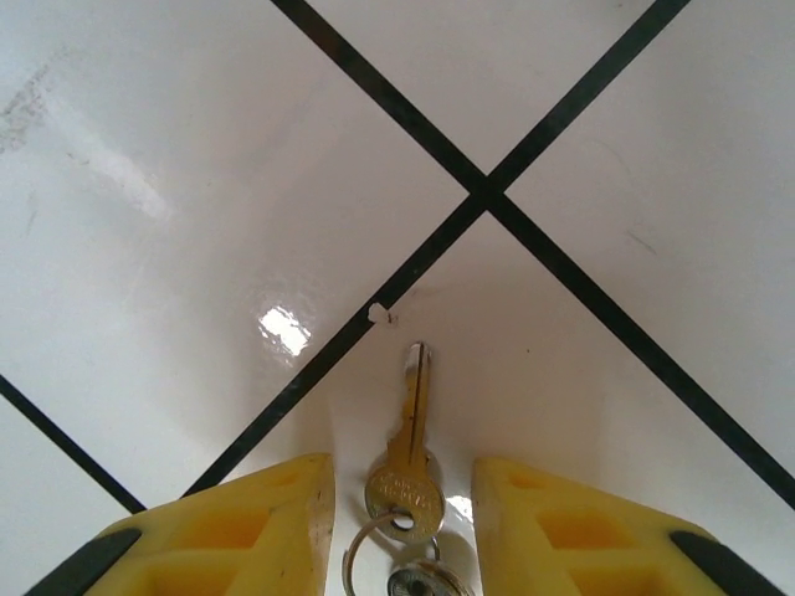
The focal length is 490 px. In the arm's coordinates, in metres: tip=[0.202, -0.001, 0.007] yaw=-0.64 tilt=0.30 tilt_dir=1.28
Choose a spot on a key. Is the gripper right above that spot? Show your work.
Key: at (401, 484)
Where the gripper would land: (402, 479)
Error right in the picture ≈ 0.000 m
Error up in the picture ≈ 0.000 m
Picture right, in the arm's axes = (cos(yaw), sin(yaw)) = (cos(-0.64), sin(-0.64)) = (0.802, -0.597)
Picture up, in the arm's axes = (-sin(yaw), cos(yaw)) = (0.597, 0.802)
Move = error right × picture right + error up × picture up = 0.000 × (0.802, -0.597) + 0.000 × (0.597, 0.802) = (0.000, 0.000) m
Goal = tip + move = (0.202, -0.001) + (0.000, 0.000) = (0.202, -0.001) m
Length of the move = √(0.000² + 0.000²) = 0.000 m
Lined up (within 0.02 m)? 0.000 < 0.02, so yes
